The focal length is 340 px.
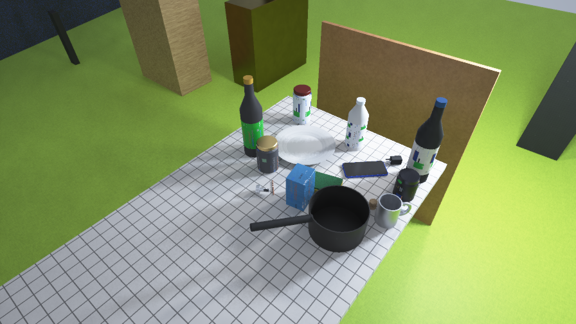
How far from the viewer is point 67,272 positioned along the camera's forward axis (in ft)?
2.993

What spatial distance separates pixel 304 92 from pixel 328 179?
365 mm

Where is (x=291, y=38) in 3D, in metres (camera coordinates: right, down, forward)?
(0.029, -0.998, 2.779)

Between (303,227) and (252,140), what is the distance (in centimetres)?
36.2

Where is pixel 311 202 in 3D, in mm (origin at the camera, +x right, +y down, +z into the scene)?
(67, 117, 984)

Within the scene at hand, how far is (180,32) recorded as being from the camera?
8.003ft

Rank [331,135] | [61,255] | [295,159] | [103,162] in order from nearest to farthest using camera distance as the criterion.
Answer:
1. [61,255]
2. [295,159]
3. [331,135]
4. [103,162]

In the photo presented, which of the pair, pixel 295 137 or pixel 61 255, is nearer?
pixel 61 255

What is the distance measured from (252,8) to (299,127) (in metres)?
1.352

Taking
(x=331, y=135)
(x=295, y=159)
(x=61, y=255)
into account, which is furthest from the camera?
(x=331, y=135)

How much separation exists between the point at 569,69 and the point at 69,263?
2423 millimetres

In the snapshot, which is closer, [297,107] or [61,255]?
[61,255]

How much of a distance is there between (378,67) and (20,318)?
144.8 cm

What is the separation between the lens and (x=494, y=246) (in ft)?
5.511

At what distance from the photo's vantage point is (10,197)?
6.337 feet

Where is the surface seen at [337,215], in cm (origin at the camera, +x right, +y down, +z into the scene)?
(15.2, 16.1, 104.4)

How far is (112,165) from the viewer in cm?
212.2

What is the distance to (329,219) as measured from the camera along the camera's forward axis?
1.031 m

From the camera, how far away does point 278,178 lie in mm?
1166

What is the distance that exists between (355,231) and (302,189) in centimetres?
19.7

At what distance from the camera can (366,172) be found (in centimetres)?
117.2

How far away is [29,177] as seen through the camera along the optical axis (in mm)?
2047

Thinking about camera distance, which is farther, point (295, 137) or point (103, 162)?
point (103, 162)
